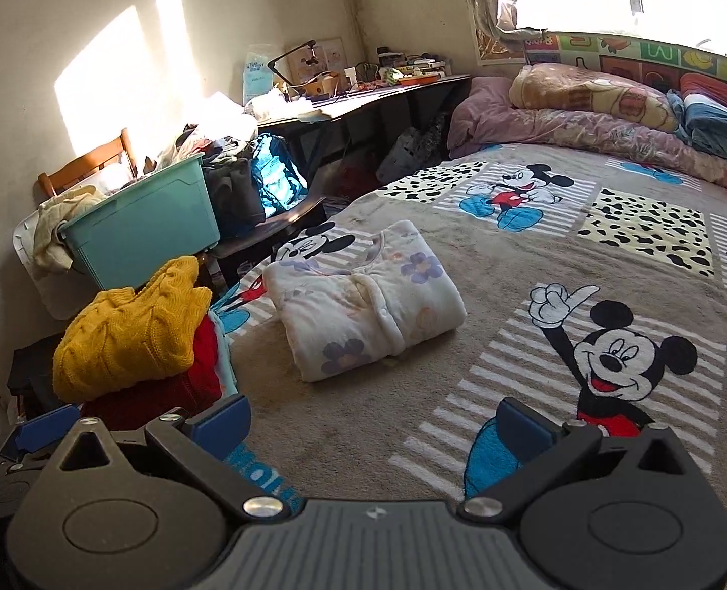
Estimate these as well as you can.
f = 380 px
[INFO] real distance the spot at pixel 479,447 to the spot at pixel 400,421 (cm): 8.6
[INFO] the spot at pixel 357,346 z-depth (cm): 42.2
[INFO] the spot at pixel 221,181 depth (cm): 107.6
